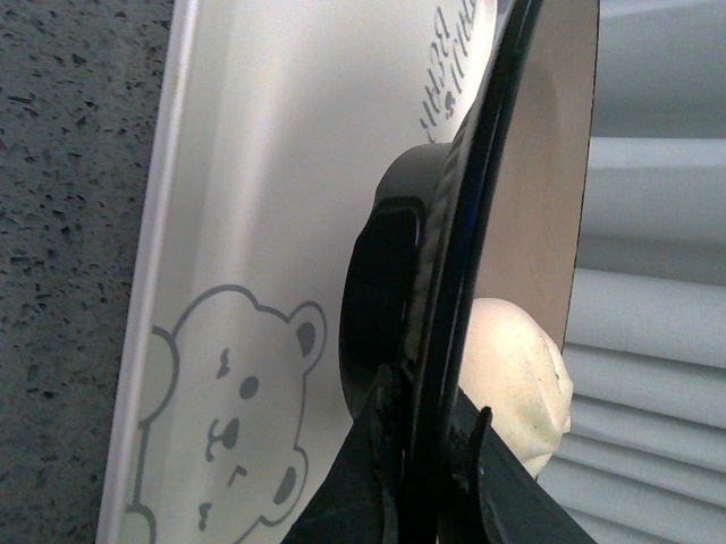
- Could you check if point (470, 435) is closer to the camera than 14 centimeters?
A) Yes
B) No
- A)
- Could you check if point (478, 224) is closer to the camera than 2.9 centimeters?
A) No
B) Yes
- A)
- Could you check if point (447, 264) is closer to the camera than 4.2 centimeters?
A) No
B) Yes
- A)
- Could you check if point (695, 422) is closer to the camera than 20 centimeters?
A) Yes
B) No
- B)
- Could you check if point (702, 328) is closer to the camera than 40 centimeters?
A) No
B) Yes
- B)
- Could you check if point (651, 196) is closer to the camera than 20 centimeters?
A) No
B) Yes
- A)
